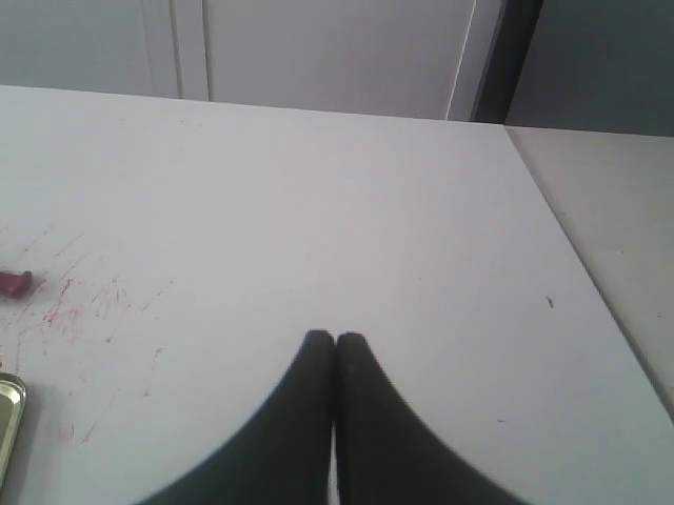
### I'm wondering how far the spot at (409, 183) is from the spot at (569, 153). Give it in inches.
Roughly 9.3 inches.

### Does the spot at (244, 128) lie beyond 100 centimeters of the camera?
No.

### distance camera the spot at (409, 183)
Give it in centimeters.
Roughly 58.7 centimeters.

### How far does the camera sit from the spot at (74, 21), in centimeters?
Roughly 92.9 centimeters.

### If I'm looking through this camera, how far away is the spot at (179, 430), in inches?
Roughly 13.3 inches.

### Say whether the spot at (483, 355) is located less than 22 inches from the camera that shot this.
Yes.

